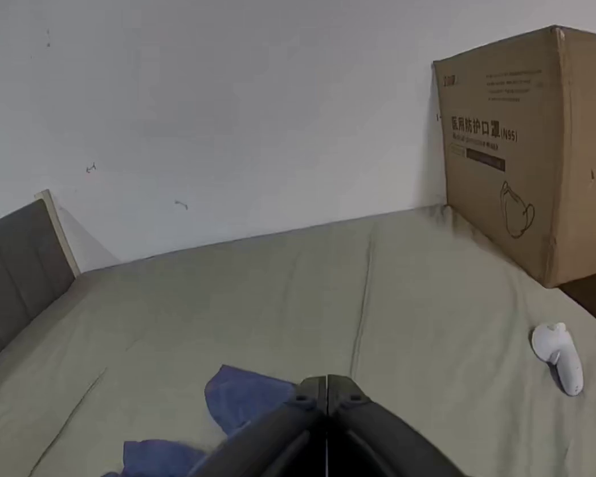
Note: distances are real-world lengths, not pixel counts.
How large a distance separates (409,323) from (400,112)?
72.1 cm

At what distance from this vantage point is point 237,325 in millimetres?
627

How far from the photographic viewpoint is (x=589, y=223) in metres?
0.451

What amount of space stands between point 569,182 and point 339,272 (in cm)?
53.0

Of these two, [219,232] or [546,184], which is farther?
[219,232]

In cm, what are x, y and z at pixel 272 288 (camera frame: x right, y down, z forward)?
(-6.0, 11.5, 74.9)

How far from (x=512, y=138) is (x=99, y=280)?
133.6cm

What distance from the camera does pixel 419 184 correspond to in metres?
1.048

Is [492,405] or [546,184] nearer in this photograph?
[492,405]

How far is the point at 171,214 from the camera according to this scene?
1117mm

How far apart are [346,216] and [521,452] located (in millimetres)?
910

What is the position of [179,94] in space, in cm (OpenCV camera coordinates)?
(-39.4, -47.0, 96.0)

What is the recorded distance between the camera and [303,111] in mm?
975

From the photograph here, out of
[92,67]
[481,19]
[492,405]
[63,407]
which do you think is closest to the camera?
[492,405]

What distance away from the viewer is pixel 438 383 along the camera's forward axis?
0.388m

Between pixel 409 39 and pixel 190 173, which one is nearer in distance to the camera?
pixel 409 39

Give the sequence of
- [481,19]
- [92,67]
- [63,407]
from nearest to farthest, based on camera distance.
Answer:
[63,407] < [481,19] < [92,67]

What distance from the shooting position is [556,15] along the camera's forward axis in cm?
75.2

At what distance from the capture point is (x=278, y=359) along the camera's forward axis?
1.686 feet

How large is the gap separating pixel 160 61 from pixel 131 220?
0.581 metres

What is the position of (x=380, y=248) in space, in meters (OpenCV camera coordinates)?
(0.217, 0.025, 0.827)

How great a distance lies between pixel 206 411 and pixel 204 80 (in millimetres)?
934

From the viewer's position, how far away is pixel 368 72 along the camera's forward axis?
0.919m
